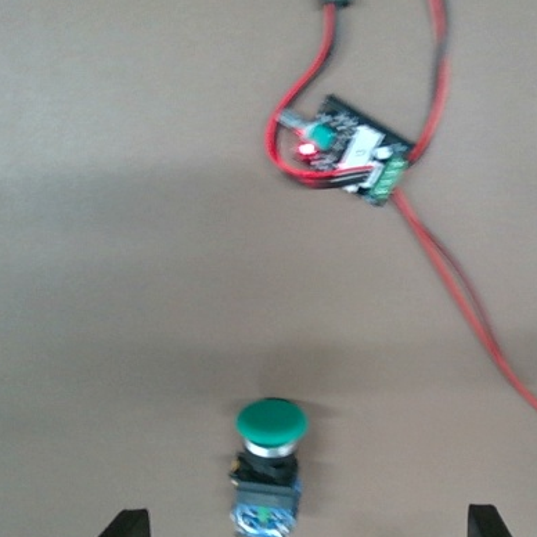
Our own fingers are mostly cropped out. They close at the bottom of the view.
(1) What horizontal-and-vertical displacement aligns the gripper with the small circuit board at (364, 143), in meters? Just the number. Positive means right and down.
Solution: (+0.019, -0.136)
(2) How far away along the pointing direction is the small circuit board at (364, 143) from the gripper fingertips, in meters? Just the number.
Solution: 0.104
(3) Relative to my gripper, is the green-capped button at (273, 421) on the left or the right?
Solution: left
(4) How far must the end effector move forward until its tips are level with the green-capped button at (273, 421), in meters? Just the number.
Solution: 0.127
